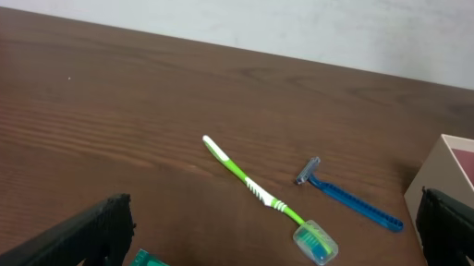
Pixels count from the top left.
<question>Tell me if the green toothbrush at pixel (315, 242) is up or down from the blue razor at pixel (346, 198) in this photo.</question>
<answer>down</answer>
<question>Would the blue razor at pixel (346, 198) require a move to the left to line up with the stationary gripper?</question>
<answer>yes</answer>
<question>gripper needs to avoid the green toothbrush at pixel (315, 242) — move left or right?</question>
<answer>left</answer>
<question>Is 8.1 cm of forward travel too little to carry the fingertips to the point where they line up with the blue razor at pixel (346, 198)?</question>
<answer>yes</answer>
